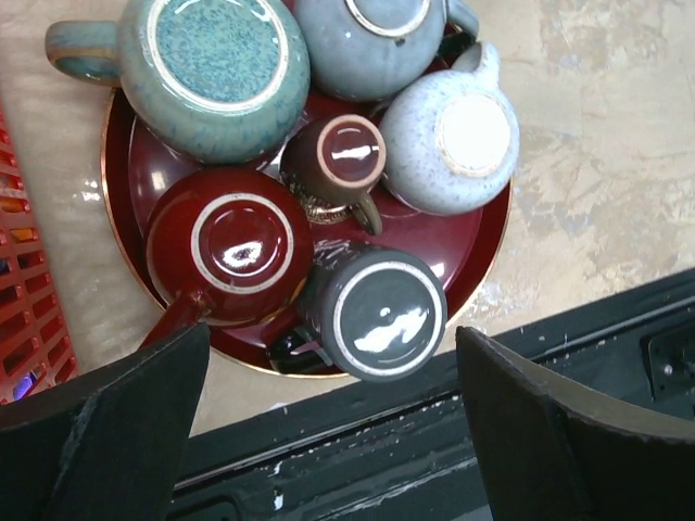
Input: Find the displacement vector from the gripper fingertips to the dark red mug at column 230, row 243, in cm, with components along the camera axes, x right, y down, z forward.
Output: (-5.9, -3.5, 8.0)
